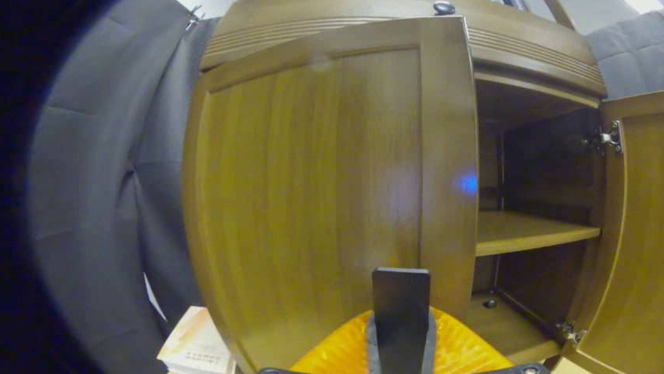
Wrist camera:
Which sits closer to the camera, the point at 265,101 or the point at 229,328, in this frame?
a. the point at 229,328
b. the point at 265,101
b. the point at 265,101
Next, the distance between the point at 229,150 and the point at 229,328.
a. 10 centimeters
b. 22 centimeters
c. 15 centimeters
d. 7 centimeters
b. 22 centimeters
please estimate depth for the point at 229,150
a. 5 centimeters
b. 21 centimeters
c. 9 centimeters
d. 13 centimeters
b. 21 centimeters
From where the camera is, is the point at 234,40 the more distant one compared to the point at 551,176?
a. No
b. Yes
a. No
